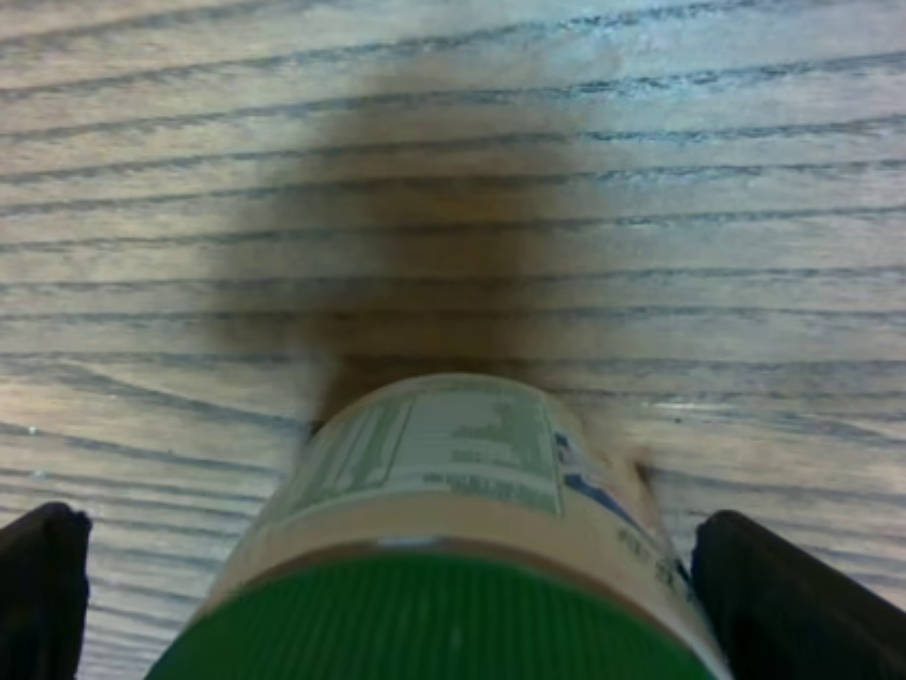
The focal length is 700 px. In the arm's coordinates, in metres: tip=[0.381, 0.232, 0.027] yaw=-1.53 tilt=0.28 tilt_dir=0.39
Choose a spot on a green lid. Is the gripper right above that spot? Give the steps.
Green lid: pixel (393, 616)
Spot straight below the gripper: (425, 450)
Gap right in the picture ≈ 0.002 m
Gap up in the picture ≈ 0.012 m (measured in the arm's xy plane; from this camera angle, the point appears below the landing spot)
Picture right, in the arm's axes = (cos(yaw), sin(yaw)) = (cos(-1.53), sin(-1.53)) = (0.041, -0.999)
Picture up, in the arm's axes = (-sin(yaw), cos(yaw)) = (0.999, 0.041)
Move = gap right × picture right + gap up × picture up = 0.002 × (0.041, -0.999) + 0.012 × (0.999, 0.041) = (0.012, -0.002) m
New position = tip + move = (0.381, 0.232) + (0.012, -0.002) = (0.393, 0.230) m
Distance to move = √(0.012² + (-0.002)²) = 0.012 m
Lined up (within 0.02 m)? 0.012 < 0.02, so yes
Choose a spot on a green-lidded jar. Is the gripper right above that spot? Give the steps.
Green-lidded jar: pixel (449, 558)
Spot straight below the gripper: (425, 450)
Gap right in the picture ≈ 0.007 m
Gap up in the picture ≈ 0.014 m (measured in the arm's xy plane; from this camera angle, the point appears below the landing spot)
Picture right, in the arm's axes = (cos(yaw), sin(yaw)) = (cos(-1.53), sin(-1.53)) = (0.041, -0.999)
Picture up, in the arm's axes = (-sin(yaw), cos(yaw)) = (0.999, 0.041)
Move = gap right × picture right + gap up × picture up = 0.007 × (0.041, -0.999) + 0.014 × (0.999, 0.041) = (0.014, -0.006) m
New position = tip + move = (0.381, 0.232) + (0.014, -0.006) = (0.395, 0.226) m
Distance to move = √(0.014² + (-0.006)²) = 0.015 m
Lined up (within 0.02 m)? 0.015 < 0.02, so yes
